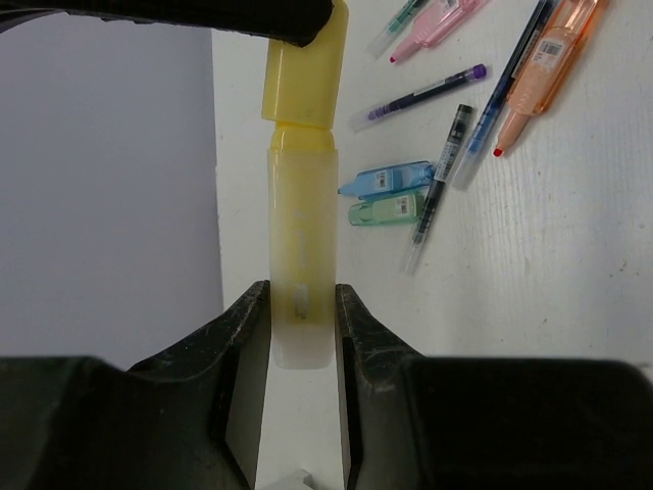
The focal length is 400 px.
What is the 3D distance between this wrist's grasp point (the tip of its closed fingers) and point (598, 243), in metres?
0.192

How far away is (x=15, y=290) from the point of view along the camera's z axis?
0.524 metres

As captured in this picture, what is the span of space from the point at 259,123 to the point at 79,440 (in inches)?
21.57

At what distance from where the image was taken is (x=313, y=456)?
1.543 ft

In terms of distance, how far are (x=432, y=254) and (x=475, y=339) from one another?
74 mm

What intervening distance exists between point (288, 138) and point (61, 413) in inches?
4.21

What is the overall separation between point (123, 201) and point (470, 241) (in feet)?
1.718

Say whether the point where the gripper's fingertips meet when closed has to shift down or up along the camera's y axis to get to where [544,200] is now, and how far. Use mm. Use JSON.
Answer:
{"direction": "up", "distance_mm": 48}

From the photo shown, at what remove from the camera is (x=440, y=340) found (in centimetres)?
32.5

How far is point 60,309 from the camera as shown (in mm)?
554

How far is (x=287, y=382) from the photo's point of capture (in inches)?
20.13

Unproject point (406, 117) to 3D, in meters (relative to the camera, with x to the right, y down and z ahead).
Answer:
(0.076, -0.113, 0.346)

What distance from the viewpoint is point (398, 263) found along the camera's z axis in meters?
0.358

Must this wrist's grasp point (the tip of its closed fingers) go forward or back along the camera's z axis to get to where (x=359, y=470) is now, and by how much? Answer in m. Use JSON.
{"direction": "back", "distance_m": 0.076}

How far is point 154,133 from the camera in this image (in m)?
0.646

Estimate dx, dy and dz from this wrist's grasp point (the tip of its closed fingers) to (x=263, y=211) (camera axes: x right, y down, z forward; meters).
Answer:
(-0.070, -0.067, 0.396)

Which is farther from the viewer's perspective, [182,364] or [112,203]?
[112,203]

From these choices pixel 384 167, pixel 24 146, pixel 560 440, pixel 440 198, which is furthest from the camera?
pixel 24 146

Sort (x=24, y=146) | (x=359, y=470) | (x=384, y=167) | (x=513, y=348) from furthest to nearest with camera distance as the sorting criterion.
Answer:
1. (x=24, y=146)
2. (x=384, y=167)
3. (x=513, y=348)
4. (x=359, y=470)

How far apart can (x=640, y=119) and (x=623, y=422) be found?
255 millimetres

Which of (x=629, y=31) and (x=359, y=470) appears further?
(x=629, y=31)

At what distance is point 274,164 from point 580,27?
21.9 cm

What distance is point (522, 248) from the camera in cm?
27.0

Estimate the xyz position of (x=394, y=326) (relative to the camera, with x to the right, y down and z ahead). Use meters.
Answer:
(0.069, 0.070, 0.364)

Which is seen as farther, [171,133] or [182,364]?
[171,133]

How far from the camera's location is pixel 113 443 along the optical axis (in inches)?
1.65

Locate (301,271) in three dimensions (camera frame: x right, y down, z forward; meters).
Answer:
(-0.006, 0.008, 0.136)
